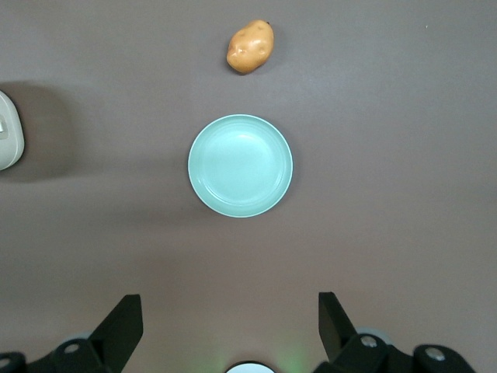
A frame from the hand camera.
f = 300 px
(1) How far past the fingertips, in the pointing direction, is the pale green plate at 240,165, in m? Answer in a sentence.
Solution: Along the gripper's pointing direction, the pale green plate at 240,165 lies ahead of the fingertips by 0.425 m.
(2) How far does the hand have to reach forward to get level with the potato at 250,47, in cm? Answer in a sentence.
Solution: The potato at 250,47 lies ahead of the gripper tips, along the gripper axis, by 36.9 cm.
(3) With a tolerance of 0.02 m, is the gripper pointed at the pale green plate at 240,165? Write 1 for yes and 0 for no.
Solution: 0
